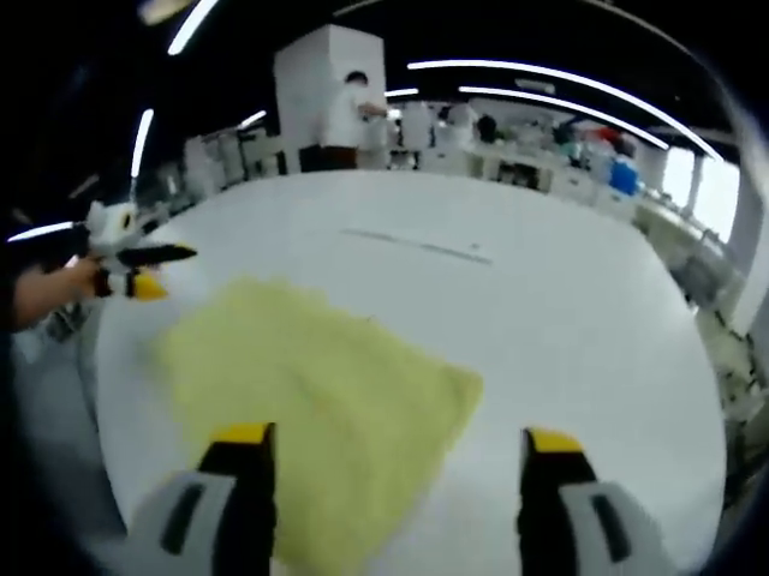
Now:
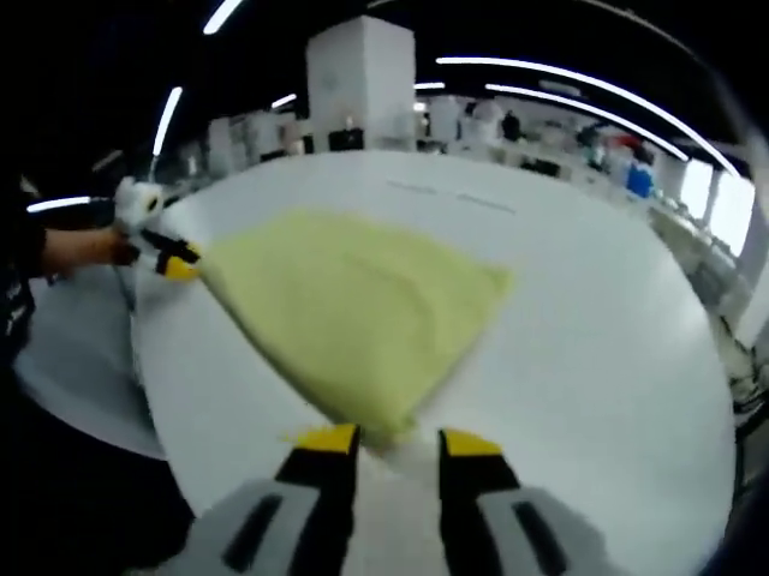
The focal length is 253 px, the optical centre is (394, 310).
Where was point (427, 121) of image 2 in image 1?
[399, 129]
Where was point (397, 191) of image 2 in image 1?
[348, 244]
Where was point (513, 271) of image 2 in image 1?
[479, 399]
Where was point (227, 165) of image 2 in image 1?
[204, 185]
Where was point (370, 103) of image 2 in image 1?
[340, 116]
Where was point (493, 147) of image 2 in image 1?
[469, 152]
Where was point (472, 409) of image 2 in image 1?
out of view
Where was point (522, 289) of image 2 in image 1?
[486, 434]
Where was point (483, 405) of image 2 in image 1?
out of view
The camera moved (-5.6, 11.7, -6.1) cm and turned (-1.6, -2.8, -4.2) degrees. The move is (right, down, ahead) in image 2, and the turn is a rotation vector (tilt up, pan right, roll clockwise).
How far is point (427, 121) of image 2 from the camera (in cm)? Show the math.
Same point in image 1: (399, 129)
Lens distortion: too large to triangulate
Estimated depth ≈ 210.5 cm
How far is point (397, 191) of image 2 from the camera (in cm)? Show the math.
Same point in image 1: (348, 244)
Lens distortion: too large to triangulate
Estimated depth ≈ 48.7 cm
